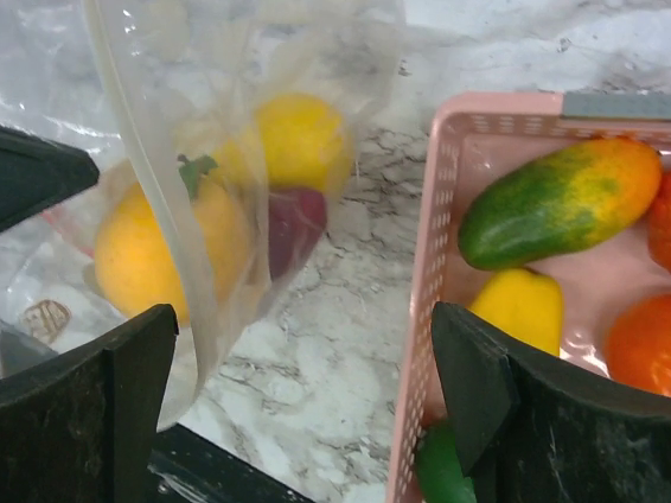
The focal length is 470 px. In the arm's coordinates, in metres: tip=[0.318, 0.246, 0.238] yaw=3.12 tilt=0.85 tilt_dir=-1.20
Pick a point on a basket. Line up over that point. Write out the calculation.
Basket: at (421, 311)
Spot straight below the gripper: (427, 246)
Offset right in the image ≈ 0.010 m
Offset up in the image ≈ -0.033 m
Image right, in the arm's axes = (cos(yaw), sin(yaw)) = (cos(3.12), sin(3.12)) = (-1.000, 0.022)
Image up, in the arm's axes = (-sin(yaw), cos(yaw)) = (-0.022, -1.000)
Move = offset right × image right + offset up × image up = 0.010 × (-1.000, 0.022) + (-0.033) × (-0.022, -1.000) = (-0.009, 0.033) m
Goal = tip + move = (0.318, 0.246) + (-0.009, 0.033) = (0.309, 0.279) m
Distance to move = √((-0.009)² + 0.033²) = 0.034 m
Lined up before moving (within 0.02 m)? 0.034 ≥ 0.02, so no
